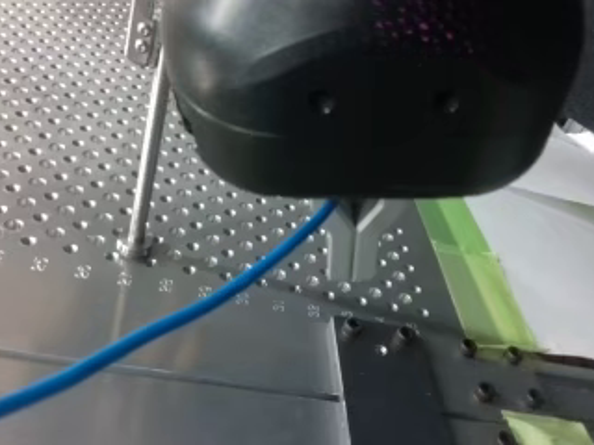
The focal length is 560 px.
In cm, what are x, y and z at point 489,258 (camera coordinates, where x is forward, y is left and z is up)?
(40.4, -13.9, -2.6)

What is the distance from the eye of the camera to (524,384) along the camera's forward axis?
31.0 cm

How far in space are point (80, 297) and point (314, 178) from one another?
211 mm

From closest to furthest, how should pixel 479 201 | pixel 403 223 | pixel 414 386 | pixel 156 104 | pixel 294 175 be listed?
pixel 294 175, pixel 156 104, pixel 414 386, pixel 403 223, pixel 479 201

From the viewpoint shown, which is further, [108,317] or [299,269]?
[299,269]

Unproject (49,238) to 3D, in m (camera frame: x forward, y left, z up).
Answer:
(0.292, 0.127, -0.008)

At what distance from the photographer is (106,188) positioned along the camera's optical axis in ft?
1.11

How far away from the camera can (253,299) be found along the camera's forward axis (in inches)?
11.82

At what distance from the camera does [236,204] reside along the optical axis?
0.36 meters

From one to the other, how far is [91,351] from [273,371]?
82 mm

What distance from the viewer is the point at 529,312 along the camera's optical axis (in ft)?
1.21

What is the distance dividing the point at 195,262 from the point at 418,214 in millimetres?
190

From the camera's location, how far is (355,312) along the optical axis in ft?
1.04

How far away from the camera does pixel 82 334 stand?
0.823 ft

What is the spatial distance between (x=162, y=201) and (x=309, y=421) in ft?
0.55

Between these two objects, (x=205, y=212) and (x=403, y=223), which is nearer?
(x=205, y=212)

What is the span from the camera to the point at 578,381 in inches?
13.28
